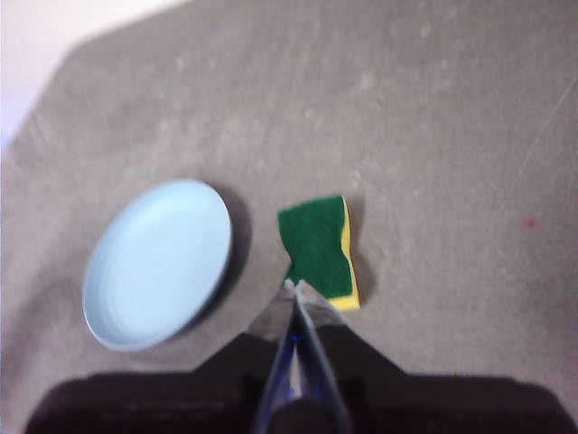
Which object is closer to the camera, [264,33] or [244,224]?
[244,224]

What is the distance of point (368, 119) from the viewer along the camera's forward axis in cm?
44.2

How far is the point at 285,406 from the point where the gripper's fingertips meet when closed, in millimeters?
55

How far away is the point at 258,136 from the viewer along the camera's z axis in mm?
510

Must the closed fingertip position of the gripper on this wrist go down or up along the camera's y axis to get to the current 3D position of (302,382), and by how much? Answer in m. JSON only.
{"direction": "down", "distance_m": 0.020}

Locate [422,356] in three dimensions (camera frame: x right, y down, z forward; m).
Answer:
(0.096, 0.107, 0.311)

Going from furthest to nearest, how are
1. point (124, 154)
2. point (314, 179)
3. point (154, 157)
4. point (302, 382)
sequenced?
point (124, 154)
point (154, 157)
point (314, 179)
point (302, 382)

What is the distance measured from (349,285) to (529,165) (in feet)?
0.59

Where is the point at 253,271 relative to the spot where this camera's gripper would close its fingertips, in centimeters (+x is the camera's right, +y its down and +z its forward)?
(-4.4, 3.2, 28.5)

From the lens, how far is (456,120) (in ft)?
1.29

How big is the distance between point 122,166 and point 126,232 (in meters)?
0.14

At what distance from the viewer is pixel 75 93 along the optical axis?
32.12 inches

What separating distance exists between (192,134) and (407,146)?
310mm

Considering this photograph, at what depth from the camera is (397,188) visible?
0.39 m

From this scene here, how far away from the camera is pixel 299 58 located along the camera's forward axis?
54.6 centimetres

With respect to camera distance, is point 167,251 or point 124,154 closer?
point 167,251

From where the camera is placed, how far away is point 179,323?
41.5 cm

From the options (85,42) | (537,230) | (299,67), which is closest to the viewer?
(537,230)

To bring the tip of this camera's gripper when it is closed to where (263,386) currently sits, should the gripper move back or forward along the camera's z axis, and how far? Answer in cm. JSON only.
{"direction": "back", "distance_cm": 5.8}

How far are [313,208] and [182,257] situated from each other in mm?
179

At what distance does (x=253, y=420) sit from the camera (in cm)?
6.8

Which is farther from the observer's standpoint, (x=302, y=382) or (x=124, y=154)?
(x=124, y=154)

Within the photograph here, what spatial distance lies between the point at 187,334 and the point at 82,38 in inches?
32.81

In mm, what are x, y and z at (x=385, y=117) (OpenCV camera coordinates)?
(95, -105, 433)

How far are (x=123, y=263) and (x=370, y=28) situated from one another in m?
0.42

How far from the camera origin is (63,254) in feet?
1.90

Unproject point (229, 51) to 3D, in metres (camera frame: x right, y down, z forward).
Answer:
(-0.102, -0.252, 0.629)
